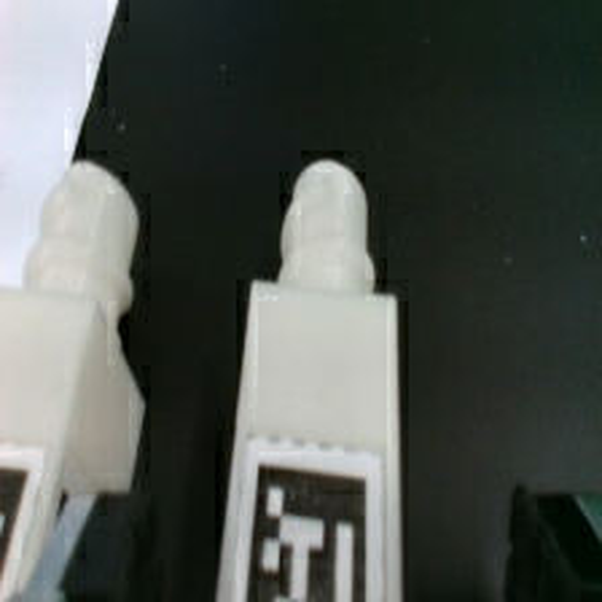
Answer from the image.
> The point at <326, 294> — depth in meters? Leave out the unit.
0.091
> Checking: how far is the white leg at pixel <318, 404> from my camera right now in meters? Leave out the unit.
0.083
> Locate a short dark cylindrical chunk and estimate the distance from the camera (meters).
not found
